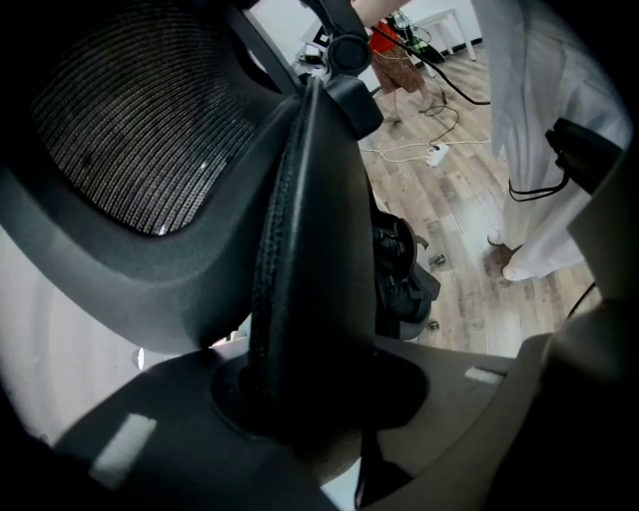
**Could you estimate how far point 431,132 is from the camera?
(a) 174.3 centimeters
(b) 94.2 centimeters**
b

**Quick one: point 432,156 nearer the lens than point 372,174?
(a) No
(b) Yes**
b

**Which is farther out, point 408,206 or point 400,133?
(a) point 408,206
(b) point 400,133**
b

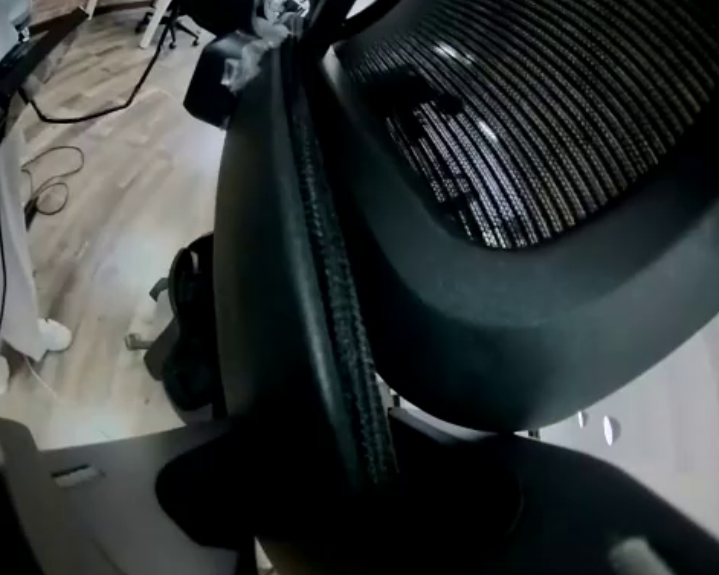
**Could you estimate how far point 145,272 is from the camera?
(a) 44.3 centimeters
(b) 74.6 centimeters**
b

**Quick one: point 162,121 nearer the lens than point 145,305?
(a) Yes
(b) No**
b

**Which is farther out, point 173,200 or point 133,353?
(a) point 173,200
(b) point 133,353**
a

